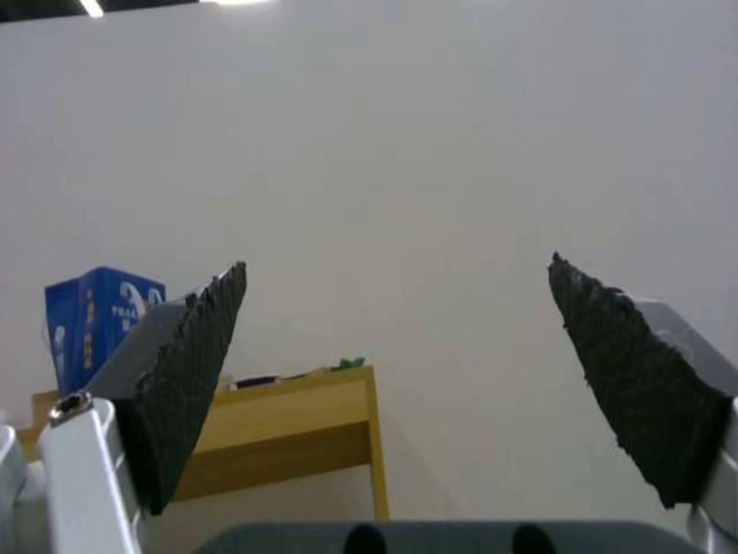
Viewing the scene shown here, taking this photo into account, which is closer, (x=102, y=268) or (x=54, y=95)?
(x=102, y=268)

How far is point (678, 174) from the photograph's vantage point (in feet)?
5.22

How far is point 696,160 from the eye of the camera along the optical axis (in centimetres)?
160.4

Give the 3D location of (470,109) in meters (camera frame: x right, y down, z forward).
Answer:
(0.427, -0.544, 1.605)

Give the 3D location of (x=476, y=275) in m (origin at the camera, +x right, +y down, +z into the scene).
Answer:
(0.420, -0.008, 1.501)

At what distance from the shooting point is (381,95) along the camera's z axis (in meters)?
1.60

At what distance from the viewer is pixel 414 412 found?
1.42 meters

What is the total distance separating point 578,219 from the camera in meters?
1.55

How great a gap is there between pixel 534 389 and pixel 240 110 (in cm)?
146.1

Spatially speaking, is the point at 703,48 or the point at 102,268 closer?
the point at 102,268

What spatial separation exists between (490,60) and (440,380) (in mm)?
1061

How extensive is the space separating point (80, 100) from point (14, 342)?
0.78 metres

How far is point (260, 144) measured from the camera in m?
1.56

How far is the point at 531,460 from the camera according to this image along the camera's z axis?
139.0cm

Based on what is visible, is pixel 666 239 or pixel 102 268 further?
pixel 666 239

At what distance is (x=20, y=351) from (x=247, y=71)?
1.23 meters

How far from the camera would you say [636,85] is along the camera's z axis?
164.8 cm

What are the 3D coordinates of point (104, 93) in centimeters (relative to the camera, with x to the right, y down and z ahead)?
(-113.6, -59.1, 158.1)

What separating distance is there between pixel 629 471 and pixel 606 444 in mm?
104

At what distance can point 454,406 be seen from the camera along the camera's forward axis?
1.42 metres

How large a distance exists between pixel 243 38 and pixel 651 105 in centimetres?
179.8
